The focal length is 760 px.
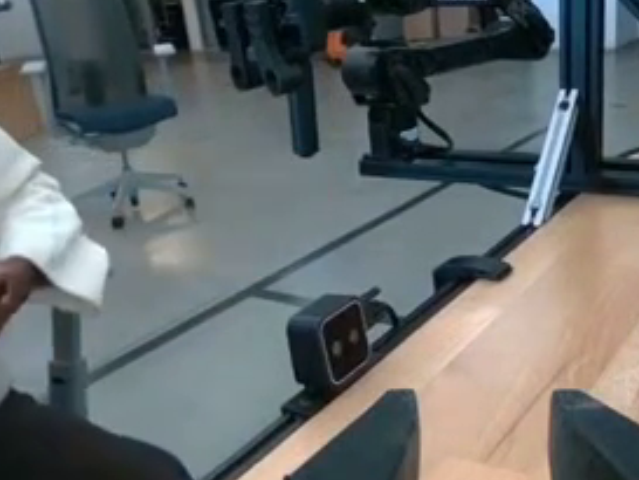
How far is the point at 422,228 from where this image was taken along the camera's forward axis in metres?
3.261

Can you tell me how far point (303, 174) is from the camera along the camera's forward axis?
4277 mm

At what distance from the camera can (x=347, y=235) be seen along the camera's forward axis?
3.209m

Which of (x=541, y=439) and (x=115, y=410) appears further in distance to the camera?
(x=115, y=410)

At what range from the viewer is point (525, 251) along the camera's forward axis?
0.640 m

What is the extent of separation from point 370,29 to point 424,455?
0.599 meters

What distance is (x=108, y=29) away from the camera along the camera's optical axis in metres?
3.592

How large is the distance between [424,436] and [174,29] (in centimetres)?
524.1

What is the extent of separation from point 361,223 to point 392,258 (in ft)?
1.524

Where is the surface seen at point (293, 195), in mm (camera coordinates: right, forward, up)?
(-116, 3898, 219)

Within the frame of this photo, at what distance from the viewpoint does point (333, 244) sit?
3.151 metres

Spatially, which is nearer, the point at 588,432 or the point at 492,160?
the point at 588,432

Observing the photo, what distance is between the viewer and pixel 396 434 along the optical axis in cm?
8.6

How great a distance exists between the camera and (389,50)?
0.844 metres

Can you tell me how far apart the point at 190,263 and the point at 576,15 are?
257.7cm

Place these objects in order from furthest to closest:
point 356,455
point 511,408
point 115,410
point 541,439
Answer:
1. point 115,410
2. point 511,408
3. point 541,439
4. point 356,455

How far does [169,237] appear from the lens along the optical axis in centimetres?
353.0

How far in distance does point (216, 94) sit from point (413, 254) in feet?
10.233

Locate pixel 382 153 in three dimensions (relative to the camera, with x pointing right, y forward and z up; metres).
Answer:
(0.080, 0.922, 0.104)

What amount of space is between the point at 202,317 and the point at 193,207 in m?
1.374

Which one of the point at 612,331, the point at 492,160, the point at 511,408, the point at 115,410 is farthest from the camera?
the point at 115,410

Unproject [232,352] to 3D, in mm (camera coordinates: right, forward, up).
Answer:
(-260, 2370, -351)

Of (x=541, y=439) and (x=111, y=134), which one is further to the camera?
(x=111, y=134)
